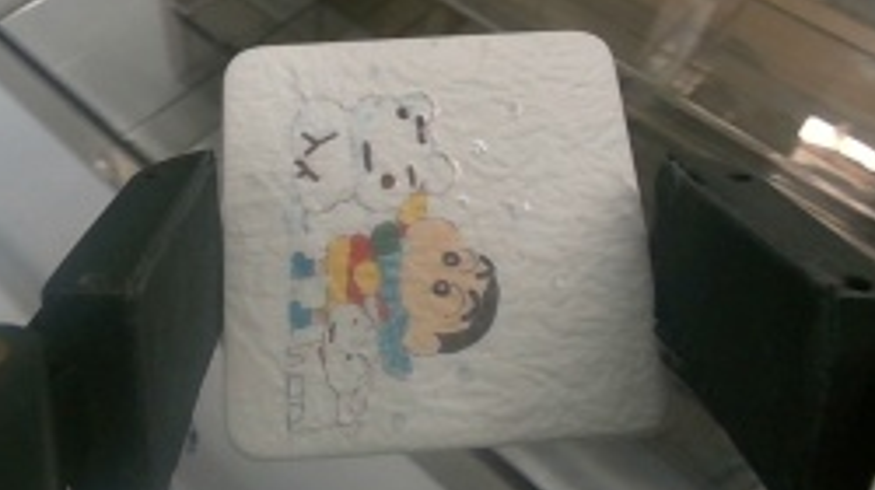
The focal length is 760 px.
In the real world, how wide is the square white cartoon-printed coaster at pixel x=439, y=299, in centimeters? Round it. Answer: 5 centimeters.
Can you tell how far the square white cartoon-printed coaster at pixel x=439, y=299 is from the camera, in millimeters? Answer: 86 millimeters.
